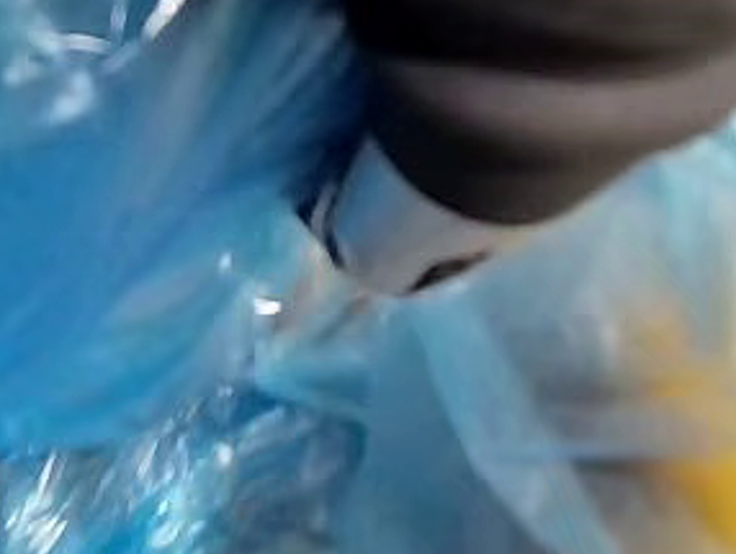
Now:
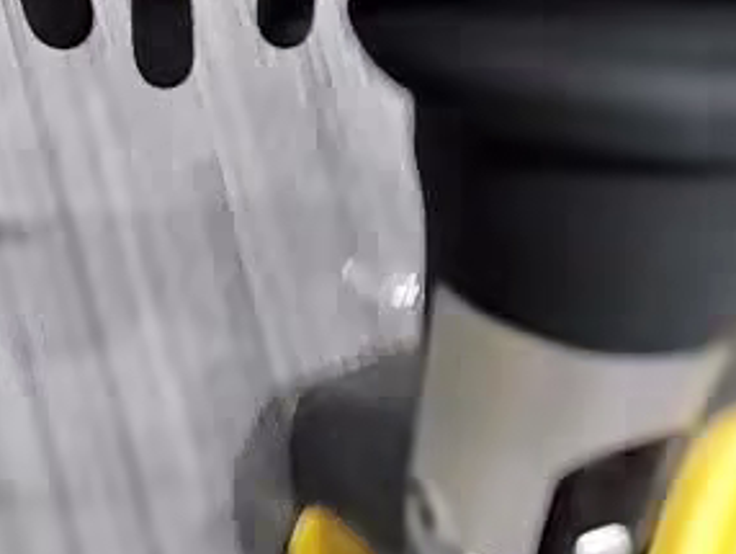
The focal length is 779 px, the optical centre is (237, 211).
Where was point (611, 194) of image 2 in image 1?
on the gripper
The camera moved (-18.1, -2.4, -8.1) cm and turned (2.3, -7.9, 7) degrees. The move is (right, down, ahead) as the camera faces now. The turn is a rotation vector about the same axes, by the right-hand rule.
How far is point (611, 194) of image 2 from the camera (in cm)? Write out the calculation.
Match in image 1: it moves with the camera, so can't triangulate
Depth: about 6.3 cm
